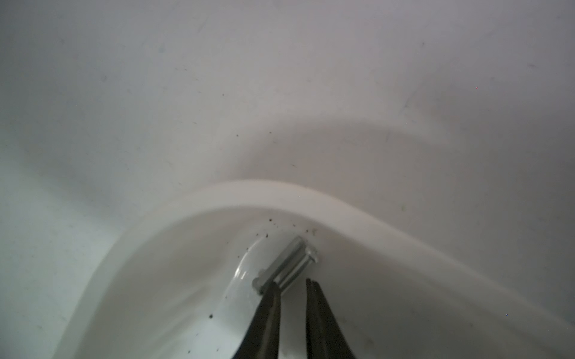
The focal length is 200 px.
Query: depth from camera for the spot at column 521, row 152
Roughly is fine. Reply in plain English.
Result: 0.09 m.
Query: How far apart, point to point, are the spot at column 336, row 106 and the spot at column 521, row 152? Roughly is fine. Reply in plain English.
Result: About 0.09 m, straight-line.
Query: The spot at column 500, row 211 is how far from the camera? Roughly is fine. Reply in plain English.
Result: 0.09 m.
Query: Along the viewing direction, how far away is the spot at column 336, row 106? Roughly is fine. Reply in plain English.
Result: I'd estimate 0.11 m.
Query: How far does the spot at column 426, row 183 lie from the point of view of this shot? Roughly is fine. Reply in plain English.
Result: It's 0.10 m away.
Query: Roughly how far is the spot at column 426, row 183 from the spot at column 350, row 286 in the actual scene? Roughly is fine. Reply in plain English.
Result: I'd say 0.06 m.
Query: Determine whether the spot at column 100, row 137 is positioned at a distance of less than 0.053 m from the camera.
Result: no
